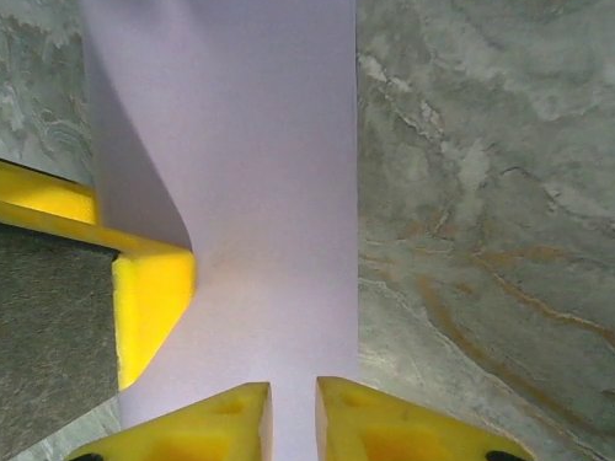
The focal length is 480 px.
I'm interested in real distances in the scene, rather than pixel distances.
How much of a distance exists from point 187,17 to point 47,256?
0.281 ft

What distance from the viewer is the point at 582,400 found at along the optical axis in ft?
0.299

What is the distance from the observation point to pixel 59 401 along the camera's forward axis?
0.109 metres

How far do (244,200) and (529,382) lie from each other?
8.5 centimetres

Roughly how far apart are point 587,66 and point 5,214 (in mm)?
120

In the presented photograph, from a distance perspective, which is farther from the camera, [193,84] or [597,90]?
[193,84]

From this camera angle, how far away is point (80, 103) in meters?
0.193

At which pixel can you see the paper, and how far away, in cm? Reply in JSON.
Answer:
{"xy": [251, 110], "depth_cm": 13.3}

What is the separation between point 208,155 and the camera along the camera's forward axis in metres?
0.147

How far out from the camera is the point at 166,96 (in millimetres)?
156

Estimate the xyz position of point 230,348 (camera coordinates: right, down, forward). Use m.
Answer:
(-0.025, 0.038, 0.154)

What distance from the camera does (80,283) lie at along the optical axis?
0.105 meters

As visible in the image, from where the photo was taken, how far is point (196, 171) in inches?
5.98

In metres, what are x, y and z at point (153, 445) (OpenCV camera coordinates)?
(-0.022, 0.031, 0.069)

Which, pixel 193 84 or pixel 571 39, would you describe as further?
pixel 193 84

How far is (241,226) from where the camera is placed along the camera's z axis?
0.467ft

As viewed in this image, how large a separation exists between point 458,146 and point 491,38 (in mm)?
21

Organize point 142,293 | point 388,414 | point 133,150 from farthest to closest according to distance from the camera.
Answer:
point 133,150, point 142,293, point 388,414
